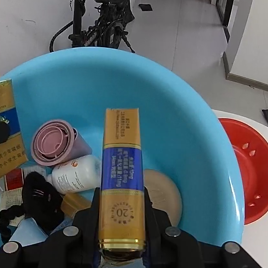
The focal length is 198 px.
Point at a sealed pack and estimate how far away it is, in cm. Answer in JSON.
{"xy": [121, 171], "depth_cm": 9.3}
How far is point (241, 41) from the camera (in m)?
1.02
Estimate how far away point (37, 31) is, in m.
1.01
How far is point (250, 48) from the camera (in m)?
1.04
